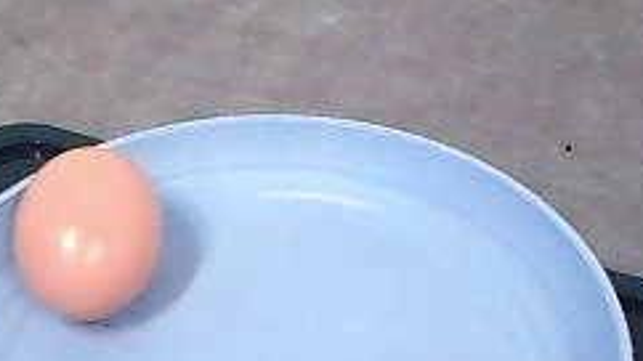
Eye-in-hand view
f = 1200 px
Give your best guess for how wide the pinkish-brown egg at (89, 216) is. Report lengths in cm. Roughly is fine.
Maybe 4 cm.
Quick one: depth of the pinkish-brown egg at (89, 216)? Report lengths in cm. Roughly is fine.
It's about 34 cm away.
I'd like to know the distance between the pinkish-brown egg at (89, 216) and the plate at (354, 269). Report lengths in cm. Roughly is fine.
Close to 8 cm.
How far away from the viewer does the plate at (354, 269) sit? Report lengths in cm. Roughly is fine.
That's 37 cm.
